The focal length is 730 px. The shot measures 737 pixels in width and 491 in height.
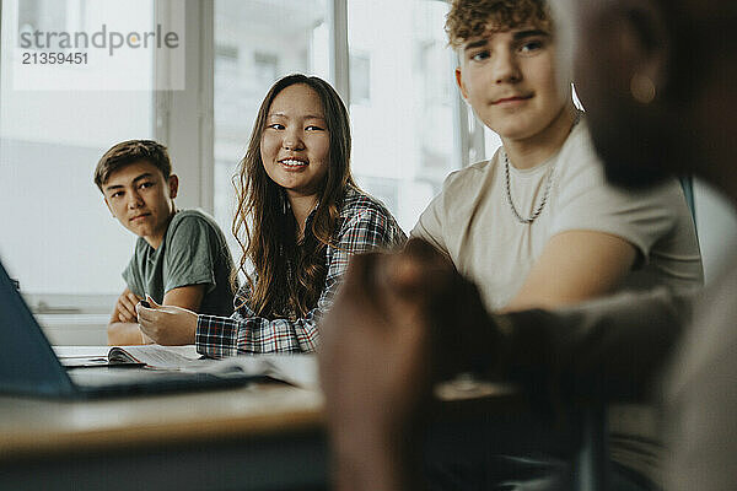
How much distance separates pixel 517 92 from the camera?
95 cm

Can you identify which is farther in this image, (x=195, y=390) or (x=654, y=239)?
(x=654, y=239)

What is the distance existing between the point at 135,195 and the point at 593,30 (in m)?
2.03

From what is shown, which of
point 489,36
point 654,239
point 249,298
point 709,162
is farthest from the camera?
point 249,298

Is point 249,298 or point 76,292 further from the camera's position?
point 76,292

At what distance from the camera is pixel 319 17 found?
11.4 ft

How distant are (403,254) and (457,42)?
0.79m

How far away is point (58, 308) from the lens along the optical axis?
286 centimetres

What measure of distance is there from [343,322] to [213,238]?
6.09 ft

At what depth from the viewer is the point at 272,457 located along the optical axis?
48 cm

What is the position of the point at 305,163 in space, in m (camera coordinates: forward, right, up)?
(1.49, -0.13, 0.17)

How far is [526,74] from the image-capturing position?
37.7 inches

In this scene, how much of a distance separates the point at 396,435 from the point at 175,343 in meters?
0.93

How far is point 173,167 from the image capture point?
307 cm

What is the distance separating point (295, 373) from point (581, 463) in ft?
0.79

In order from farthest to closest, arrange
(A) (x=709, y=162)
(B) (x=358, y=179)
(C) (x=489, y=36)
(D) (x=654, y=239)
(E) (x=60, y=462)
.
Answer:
(B) (x=358, y=179)
(C) (x=489, y=36)
(D) (x=654, y=239)
(E) (x=60, y=462)
(A) (x=709, y=162)

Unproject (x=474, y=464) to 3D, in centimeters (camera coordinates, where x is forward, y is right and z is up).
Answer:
(64, 9, -19)

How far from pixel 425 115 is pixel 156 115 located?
4.32ft

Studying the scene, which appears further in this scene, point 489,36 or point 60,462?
point 489,36

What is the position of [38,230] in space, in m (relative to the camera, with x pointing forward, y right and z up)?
(2.81, -1.28, 0.06)

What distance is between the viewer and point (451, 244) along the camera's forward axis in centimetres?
105

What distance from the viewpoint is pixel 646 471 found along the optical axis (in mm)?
608

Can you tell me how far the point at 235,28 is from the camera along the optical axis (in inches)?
129
